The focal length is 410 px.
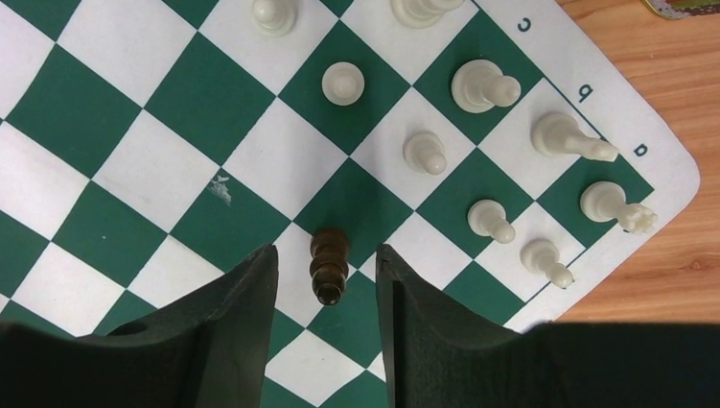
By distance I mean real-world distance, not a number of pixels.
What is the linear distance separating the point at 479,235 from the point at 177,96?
0.139 metres

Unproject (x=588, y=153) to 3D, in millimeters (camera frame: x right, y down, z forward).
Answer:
(80, -18, 148)

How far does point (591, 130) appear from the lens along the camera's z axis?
173 mm

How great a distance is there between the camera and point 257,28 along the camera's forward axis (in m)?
0.148

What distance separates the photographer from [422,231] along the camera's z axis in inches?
7.21

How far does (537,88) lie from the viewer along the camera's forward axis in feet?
0.545

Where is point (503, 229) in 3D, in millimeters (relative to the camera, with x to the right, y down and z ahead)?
(55, 10, 161)

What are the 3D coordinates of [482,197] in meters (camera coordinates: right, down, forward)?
(0.052, -0.003, 0.180)

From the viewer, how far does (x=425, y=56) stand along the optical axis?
158 mm

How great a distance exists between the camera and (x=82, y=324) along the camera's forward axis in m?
0.186

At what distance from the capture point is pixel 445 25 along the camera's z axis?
0.155 m

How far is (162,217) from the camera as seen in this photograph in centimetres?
17.1

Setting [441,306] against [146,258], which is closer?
[441,306]

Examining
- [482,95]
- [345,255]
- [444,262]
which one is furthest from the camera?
[444,262]

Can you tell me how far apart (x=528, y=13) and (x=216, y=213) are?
14.6 cm

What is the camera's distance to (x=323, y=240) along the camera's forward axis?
0.169 metres

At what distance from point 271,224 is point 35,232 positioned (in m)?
0.101

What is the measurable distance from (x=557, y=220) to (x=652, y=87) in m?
0.064

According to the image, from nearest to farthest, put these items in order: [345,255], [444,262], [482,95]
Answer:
[482,95], [345,255], [444,262]

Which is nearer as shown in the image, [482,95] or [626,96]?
[482,95]

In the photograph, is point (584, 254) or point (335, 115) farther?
point (584, 254)

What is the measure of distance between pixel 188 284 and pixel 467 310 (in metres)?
0.138

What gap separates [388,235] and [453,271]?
0.117 ft
